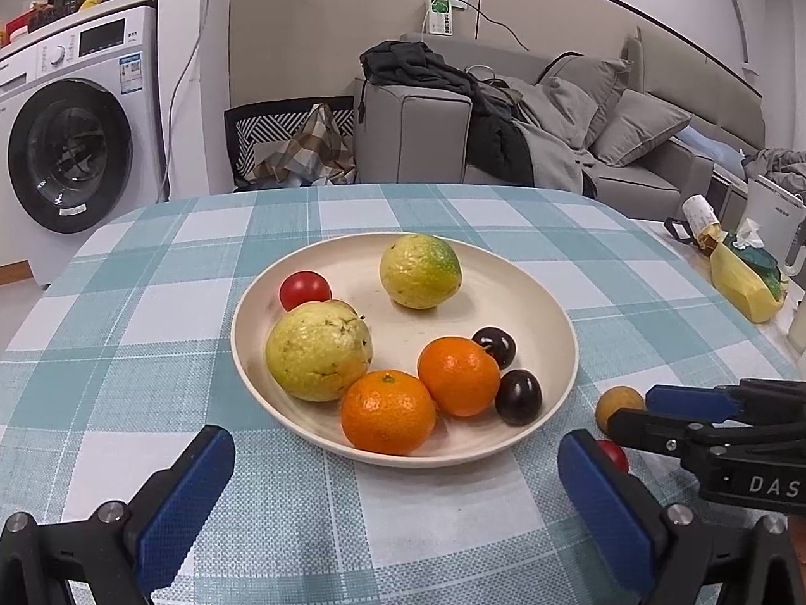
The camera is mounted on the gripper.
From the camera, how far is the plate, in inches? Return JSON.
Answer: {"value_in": 8.8}
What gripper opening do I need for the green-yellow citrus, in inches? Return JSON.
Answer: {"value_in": 1.9}
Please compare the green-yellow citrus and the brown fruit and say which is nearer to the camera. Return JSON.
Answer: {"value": "brown fruit"}
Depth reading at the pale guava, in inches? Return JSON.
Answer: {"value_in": 6.4}
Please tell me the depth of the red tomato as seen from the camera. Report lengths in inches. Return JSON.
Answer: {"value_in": 8.9}
